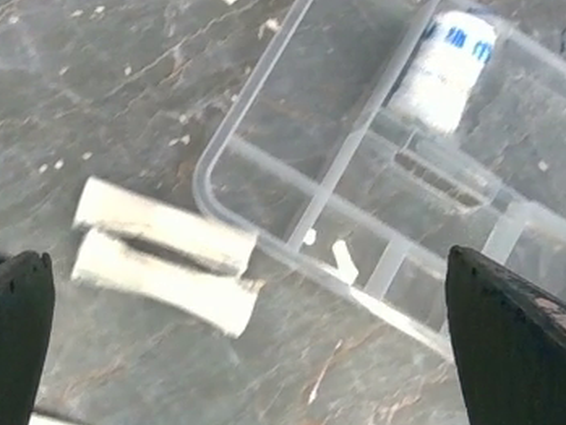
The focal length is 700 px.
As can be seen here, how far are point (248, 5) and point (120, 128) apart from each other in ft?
0.29

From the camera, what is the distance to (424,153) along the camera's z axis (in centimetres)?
35.9

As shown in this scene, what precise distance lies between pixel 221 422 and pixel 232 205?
0.10 meters

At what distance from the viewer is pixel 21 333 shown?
0.13 metres

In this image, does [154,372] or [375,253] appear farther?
[375,253]

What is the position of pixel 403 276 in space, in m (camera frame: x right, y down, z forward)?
(0.059, 0.032, 0.356)

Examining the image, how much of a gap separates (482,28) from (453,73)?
0.03m

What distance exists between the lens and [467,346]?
0.443 feet

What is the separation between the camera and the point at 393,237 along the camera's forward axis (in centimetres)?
35.5

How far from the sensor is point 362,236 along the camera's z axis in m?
0.35

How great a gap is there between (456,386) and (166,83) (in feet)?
0.69

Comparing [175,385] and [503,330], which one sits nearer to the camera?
[503,330]

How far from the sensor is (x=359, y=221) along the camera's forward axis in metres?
0.35

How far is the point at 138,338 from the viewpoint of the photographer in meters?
0.33

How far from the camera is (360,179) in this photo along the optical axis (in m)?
0.35

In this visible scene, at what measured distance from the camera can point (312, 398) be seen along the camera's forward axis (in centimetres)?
34.5

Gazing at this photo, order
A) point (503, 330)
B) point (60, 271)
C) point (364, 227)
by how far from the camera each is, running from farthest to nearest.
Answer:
point (364, 227) → point (60, 271) → point (503, 330)

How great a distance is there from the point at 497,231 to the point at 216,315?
0.495ft

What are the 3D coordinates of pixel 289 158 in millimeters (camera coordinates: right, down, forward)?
(3, -27, 346)

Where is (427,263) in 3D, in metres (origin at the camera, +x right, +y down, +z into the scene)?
(0.072, 0.025, 0.358)

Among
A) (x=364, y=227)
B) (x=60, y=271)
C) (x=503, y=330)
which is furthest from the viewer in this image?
(x=364, y=227)

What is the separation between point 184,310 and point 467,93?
170mm

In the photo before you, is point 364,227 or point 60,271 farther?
point 364,227
